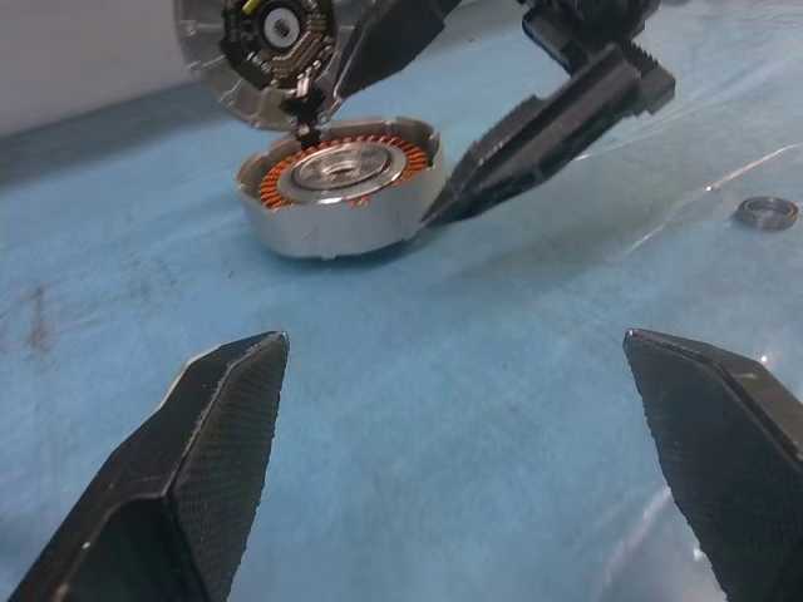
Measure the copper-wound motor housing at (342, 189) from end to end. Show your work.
True size ≈ 9.1 cm
Opposite edges: (248, 216), (443, 161)
Apparent size = √((443 − 248)² + (216 − 161)²) = 203 px
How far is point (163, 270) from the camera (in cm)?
25.3
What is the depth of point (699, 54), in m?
0.40
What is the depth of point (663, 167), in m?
0.26
